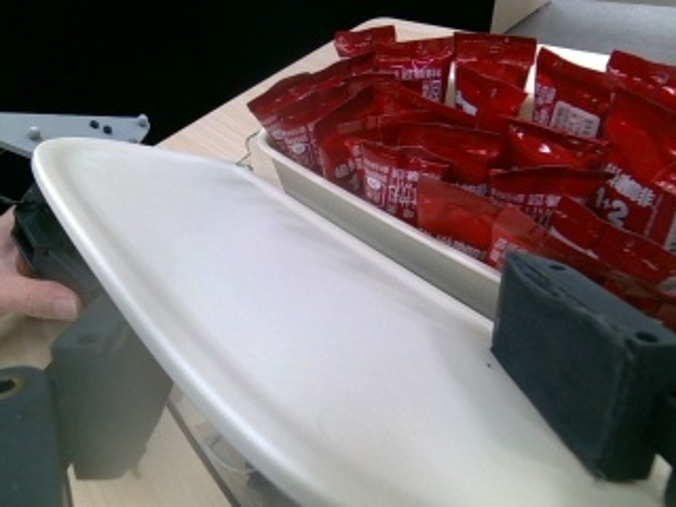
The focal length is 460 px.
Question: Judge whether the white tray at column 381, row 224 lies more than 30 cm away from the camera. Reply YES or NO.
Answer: NO.

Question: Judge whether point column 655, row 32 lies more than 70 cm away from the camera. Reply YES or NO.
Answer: YES.

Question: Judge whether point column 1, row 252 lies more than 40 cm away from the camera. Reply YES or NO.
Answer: NO.

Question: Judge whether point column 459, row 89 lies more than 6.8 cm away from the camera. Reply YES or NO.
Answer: YES.

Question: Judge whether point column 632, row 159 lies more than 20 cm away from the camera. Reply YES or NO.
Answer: NO.

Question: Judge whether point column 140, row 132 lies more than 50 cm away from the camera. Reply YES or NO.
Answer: NO.

